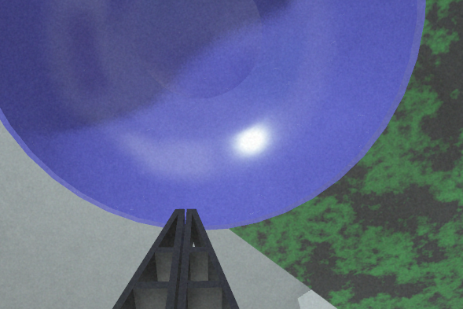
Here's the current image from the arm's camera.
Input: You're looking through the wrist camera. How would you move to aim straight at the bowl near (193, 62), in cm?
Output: 0.2 right, 5.5 up
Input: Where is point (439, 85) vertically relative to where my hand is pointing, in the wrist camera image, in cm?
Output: 4.0 up
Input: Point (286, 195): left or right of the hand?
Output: right
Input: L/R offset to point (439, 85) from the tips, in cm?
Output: 15.4 right
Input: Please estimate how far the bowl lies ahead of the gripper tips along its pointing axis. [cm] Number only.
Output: 7.5
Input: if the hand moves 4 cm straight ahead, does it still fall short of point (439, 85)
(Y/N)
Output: Y.
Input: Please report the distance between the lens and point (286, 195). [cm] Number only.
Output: 15.4
